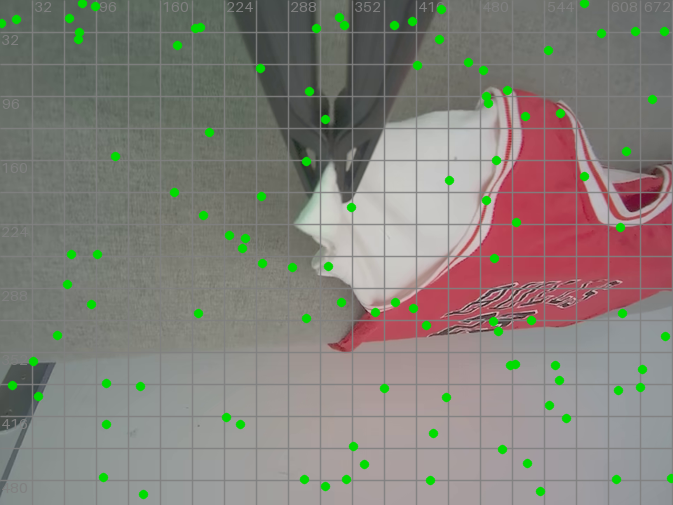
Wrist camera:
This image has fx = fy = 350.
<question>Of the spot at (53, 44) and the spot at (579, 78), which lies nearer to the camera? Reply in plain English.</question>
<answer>Of the spot at (579, 78) and the spot at (53, 44), the one nearer the lens is the spot at (53, 44).</answer>
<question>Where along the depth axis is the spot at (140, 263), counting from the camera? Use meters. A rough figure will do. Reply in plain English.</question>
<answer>The camera depth at the spot at (140, 263) is 0.21 meters.</answer>
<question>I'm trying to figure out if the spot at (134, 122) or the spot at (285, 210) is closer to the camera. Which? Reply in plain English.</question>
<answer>Comparing how far the spot at (134, 122) and the spot at (285, 210) are from the camera, the nearer is the spot at (134, 122).</answer>
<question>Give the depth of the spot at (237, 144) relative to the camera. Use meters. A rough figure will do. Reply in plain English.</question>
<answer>Looking through the camera, the spot at (237, 144) is about 0.18 meters away.</answer>
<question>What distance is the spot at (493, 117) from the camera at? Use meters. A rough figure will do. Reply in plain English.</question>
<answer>The picture puts the spot at (493, 117) at a depth of 0.16 meters.</answer>
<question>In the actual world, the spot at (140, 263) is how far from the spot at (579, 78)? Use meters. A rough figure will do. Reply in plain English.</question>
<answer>Straight-line distance, the spot at (140, 263) to the spot at (579, 78): 0.30 meters.</answer>
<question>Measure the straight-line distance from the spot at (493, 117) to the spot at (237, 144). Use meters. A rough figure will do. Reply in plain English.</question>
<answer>The straight-line distance between the spot at (493, 117) and the spot at (237, 144) is 0.13 meters.</answer>
